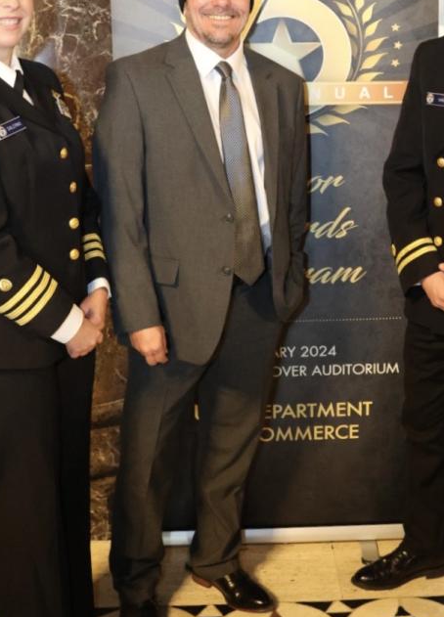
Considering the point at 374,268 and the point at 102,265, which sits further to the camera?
the point at 374,268

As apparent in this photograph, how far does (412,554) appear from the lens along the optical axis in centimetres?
284

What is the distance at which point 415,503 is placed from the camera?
2.79m

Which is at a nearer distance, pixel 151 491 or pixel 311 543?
pixel 151 491

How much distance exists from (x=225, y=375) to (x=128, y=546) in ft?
1.65

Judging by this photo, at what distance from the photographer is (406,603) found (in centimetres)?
277

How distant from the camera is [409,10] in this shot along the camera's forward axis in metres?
2.68

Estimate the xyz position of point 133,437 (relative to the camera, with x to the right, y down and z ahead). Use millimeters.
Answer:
(-225, 328, 2592)

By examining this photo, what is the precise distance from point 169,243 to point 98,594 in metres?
1.06

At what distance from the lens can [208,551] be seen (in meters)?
2.83

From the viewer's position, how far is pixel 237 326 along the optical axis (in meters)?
2.63

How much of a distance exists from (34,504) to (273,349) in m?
0.76

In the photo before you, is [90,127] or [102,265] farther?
[90,127]

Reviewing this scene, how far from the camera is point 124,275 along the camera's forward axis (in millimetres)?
2416

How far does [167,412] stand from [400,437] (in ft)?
2.66

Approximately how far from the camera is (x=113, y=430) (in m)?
3.27

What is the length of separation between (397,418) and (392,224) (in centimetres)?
70

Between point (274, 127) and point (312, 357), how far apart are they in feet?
2.45

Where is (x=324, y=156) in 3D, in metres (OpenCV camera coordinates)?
(0.29, -0.42, 2.78)

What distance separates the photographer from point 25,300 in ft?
6.92

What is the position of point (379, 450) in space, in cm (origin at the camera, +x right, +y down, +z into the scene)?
(47, 42, 301)
